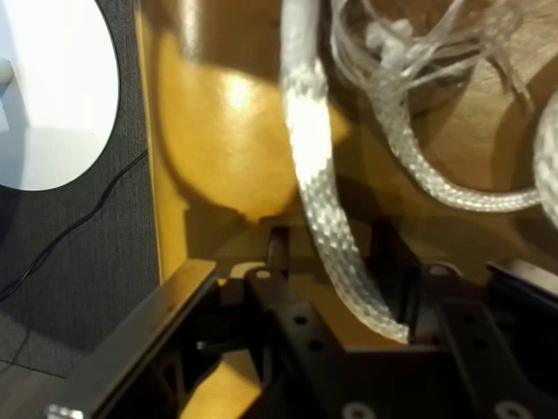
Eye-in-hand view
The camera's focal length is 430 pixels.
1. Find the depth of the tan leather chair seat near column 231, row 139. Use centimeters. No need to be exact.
17 cm
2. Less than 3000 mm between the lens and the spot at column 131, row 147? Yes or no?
yes
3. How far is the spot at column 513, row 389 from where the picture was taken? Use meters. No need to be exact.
0.08 m
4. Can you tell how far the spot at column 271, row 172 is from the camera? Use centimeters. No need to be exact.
17 cm
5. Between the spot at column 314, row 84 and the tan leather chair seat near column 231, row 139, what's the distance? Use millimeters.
41 mm
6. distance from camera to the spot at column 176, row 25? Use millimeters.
152 mm
